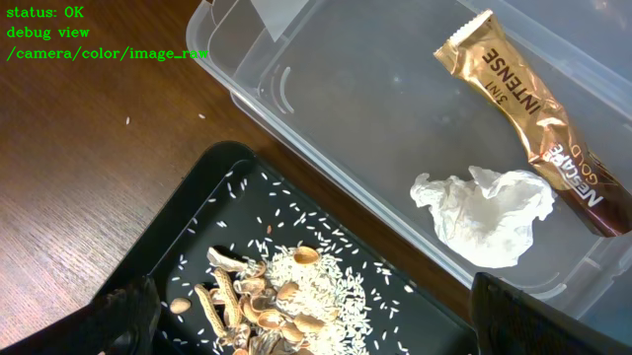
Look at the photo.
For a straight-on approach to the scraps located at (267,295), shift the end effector 4.0 centimetres to the left and 12.9 centimetres down.
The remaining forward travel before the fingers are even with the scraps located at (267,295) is 12.2 centimetres.
